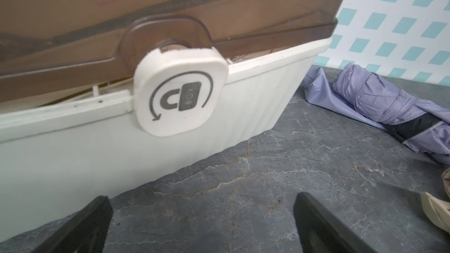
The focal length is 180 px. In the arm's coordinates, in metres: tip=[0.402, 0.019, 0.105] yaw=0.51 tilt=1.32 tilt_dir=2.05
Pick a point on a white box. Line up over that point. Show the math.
White box: at (76, 157)
Going straight down, the gripper lands at: (189, 252)
Offset right in the picture ≈ -0.073 m
Offset up in the picture ≈ 0.023 m
Picture right, in the arm's axes = (cos(yaw), sin(yaw)) = (cos(0.51), sin(0.51)) = (0.873, 0.488)
Picture up, in the arm's axes = (-sin(yaw), cos(yaw)) = (-0.488, 0.873)
Move = offset right × picture right + offset up × picture up = -0.073 × (0.873, 0.488) + 0.023 × (-0.488, 0.873) = (-0.075, -0.016) m
Target = tip + move = (0.402, 0.019) + (-0.075, -0.016) = (0.327, 0.003) m
Length of the move = √((-0.075)² + (-0.016)²) = 0.077 m
Lined up already (within 0.02 m)? 0.077 ≥ 0.02, so no
